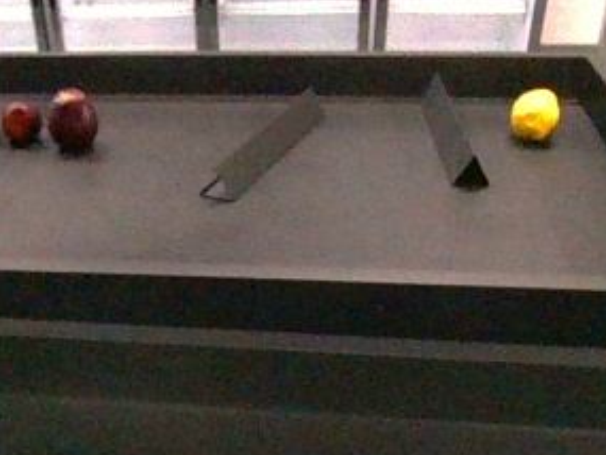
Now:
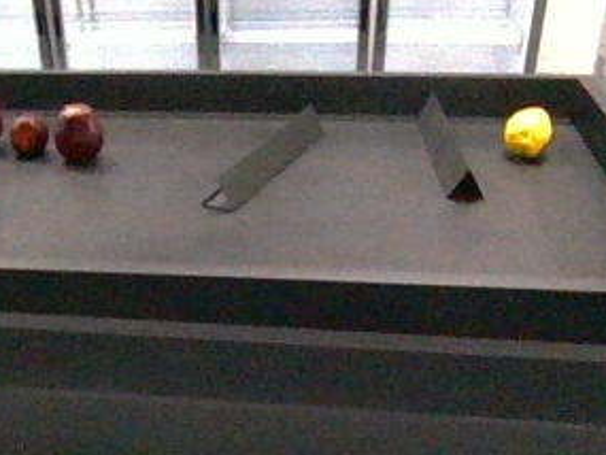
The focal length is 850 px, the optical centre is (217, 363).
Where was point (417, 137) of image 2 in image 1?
[421, 119]
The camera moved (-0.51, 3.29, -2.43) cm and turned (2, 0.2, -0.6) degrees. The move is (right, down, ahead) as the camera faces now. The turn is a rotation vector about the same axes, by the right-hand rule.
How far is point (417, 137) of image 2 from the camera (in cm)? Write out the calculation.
Same point in image 1: (421, 119)
Lens distortion: small
Corrected for the turn = (421, 119) rotated by (-2, -0.2, 0.6) degrees = (418, 153)
Shift in y = 153 - 137 = 16 px
Pixels from centre = 153 - 363 = -210 px
Depth = (focal length * move down - pixels from centre * move ahead) / shift = (850 * 3.29 - (-210) * (-2.43)) / 16 = (2796.5 - 510.3) / 16 = 2286.2 / 16 = 142.9 cm
